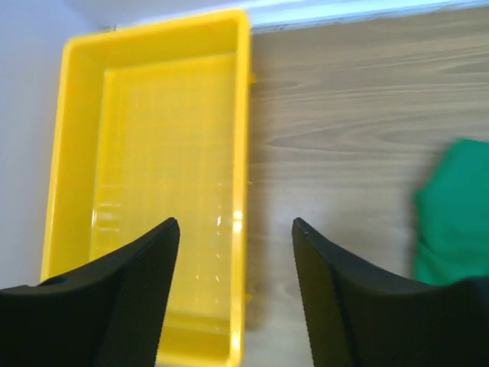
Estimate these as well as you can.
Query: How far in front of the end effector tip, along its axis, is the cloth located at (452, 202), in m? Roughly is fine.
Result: around 0.08 metres
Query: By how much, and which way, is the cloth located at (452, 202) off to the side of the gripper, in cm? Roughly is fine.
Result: 20 centimetres right
